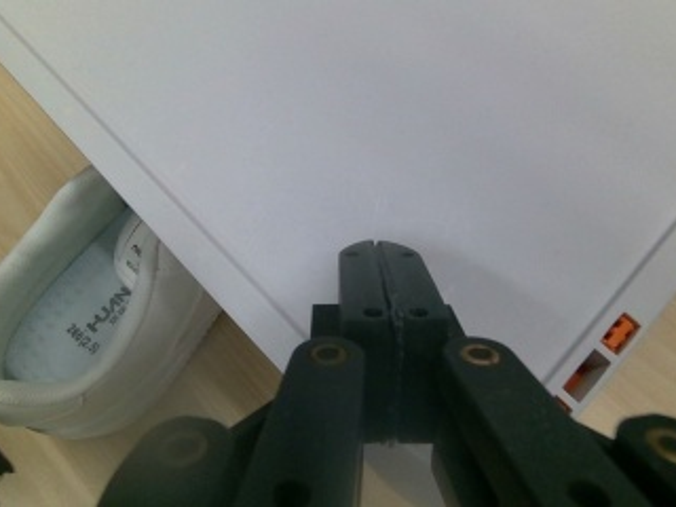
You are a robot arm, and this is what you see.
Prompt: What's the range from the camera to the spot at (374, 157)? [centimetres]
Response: 12.6

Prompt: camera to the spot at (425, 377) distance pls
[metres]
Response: 0.075

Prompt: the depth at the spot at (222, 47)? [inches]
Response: 5.6

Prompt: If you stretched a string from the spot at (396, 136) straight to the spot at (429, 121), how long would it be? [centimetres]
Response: 1.1

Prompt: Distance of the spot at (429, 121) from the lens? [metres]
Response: 0.129

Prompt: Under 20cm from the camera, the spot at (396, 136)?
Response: yes

